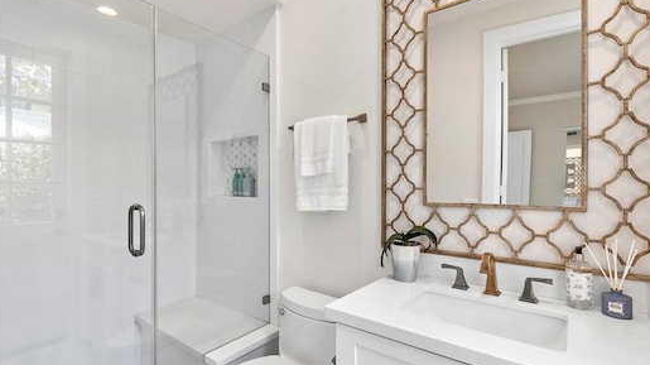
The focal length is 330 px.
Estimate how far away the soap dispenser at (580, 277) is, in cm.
101.0
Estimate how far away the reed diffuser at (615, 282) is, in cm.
97.4
